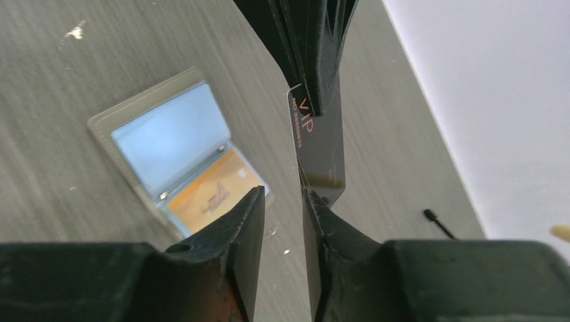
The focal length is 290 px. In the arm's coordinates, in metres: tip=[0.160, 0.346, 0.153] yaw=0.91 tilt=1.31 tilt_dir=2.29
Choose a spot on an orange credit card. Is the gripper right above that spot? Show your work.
Orange credit card: pixel (216, 190)
Where the gripper would land: (191, 226)
Offset right in the picture ≈ 0.017 m
Offset up in the picture ≈ 0.033 m
Picture right, in the arm's axes = (cos(yaw), sin(yaw)) = (cos(0.91), sin(0.91)) = (0.614, 0.790)
Picture up, in the arm's axes = (-sin(yaw), cos(yaw)) = (-0.790, 0.614)
Move = offset right · picture right + offset up · picture up = 0.017 · (0.614, 0.790) + 0.033 · (-0.790, 0.614) = (-0.016, 0.034) m
Goal = tip + move = (0.160, 0.346) + (-0.016, 0.034) = (0.144, 0.380) m
Length of the move = √((-0.016)² + 0.034²) = 0.038 m
Lined up (within 0.02 m)? 0.038 ≥ 0.02, so no
